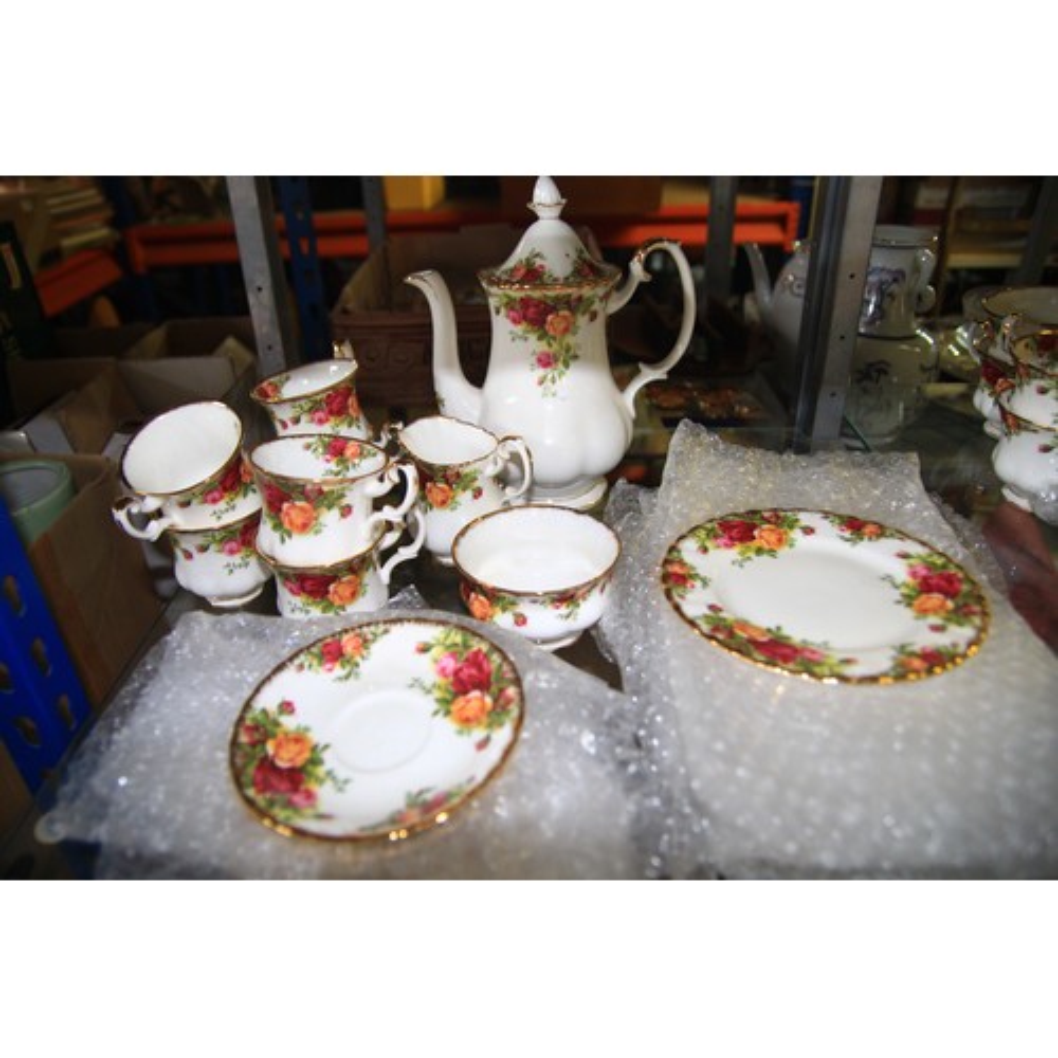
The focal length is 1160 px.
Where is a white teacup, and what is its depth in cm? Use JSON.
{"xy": [324, 496], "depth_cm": 65.0}
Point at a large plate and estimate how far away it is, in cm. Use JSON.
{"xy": [824, 595], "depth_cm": 67.0}
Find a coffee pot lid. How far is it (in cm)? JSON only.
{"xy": [549, 250], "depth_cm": 71.9}
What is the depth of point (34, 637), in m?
0.668
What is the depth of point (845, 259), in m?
0.757
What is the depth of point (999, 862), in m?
0.559
